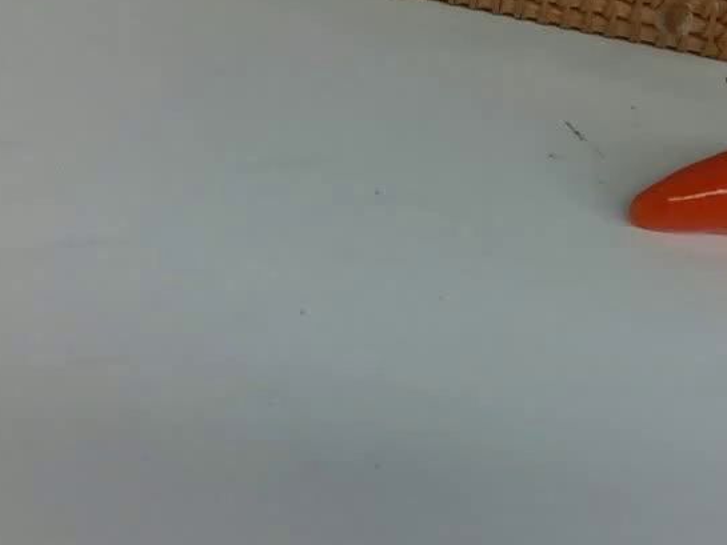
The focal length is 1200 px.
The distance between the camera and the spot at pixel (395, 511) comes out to 22.8 centimetres.
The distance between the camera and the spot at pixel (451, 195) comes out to 28.9 centimetres.
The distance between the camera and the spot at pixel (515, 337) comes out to 26.3 centimetres.
